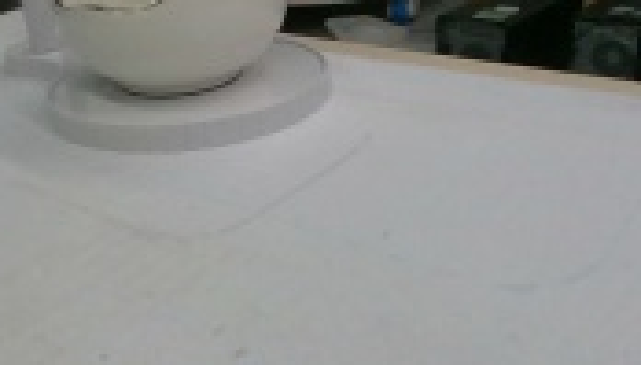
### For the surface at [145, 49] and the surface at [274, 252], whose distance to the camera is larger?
the surface at [145, 49]

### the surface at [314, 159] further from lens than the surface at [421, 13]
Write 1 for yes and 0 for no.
0

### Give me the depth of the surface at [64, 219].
13.5 inches.

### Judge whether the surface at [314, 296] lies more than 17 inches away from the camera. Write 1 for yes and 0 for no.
0

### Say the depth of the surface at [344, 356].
Its depth is about 9.8 inches.

